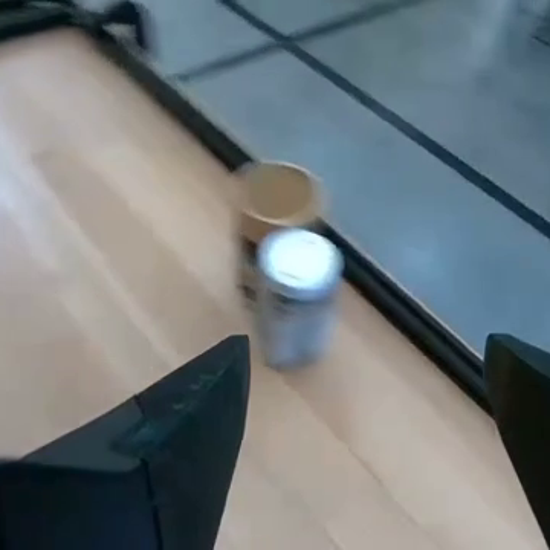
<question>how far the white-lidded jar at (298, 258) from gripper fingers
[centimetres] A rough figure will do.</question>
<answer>roughly 20 centimeters</answer>
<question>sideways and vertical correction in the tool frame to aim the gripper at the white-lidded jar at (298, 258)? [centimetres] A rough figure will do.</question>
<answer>left 2 centimeters; down 4 centimeters</answer>
